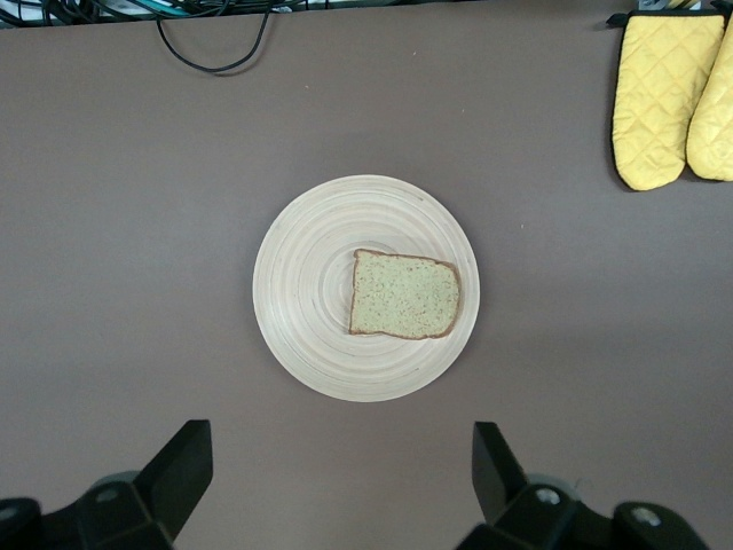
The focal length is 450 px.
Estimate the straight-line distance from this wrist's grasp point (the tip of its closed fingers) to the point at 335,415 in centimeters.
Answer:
49.6

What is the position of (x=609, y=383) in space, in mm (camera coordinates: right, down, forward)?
(341, 147, 626)

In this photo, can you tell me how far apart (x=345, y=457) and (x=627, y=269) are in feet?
1.58

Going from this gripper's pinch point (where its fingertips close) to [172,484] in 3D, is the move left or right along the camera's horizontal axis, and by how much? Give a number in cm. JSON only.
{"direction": "left", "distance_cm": 4.5}

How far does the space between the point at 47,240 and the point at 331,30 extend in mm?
501

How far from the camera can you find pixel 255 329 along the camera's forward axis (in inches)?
25.05

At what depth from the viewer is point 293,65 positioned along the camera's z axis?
2.009ft

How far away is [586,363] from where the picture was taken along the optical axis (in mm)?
626

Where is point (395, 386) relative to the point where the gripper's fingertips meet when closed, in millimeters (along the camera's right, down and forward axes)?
(45, 84, 444)

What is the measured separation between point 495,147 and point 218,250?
0.41 metres

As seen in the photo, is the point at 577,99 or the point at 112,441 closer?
the point at 577,99

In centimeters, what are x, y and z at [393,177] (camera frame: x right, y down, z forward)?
(3.3, -14.4, 62.3)

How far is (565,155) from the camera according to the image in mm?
611

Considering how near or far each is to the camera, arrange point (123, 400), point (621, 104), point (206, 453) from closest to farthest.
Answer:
point (206, 453) < point (621, 104) < point (123, 400)

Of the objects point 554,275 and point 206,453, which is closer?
point 206,453

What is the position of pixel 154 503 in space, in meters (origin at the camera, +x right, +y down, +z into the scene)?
(-0.056, 0.058, 0.114)

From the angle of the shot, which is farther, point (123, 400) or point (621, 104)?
point (123, 400)

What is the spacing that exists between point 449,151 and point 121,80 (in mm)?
470

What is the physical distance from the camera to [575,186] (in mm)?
613

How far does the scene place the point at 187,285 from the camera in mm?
633

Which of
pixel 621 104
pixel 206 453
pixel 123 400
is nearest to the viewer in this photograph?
pixel 206 453

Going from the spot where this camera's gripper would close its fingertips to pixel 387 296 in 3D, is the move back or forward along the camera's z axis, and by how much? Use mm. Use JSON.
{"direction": "forward", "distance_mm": 430}

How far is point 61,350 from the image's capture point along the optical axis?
64.0cm

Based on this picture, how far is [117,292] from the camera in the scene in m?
0.63

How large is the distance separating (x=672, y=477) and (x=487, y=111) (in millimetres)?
583

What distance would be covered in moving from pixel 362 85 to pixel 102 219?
1.359 ft

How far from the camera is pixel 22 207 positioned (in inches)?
24.79
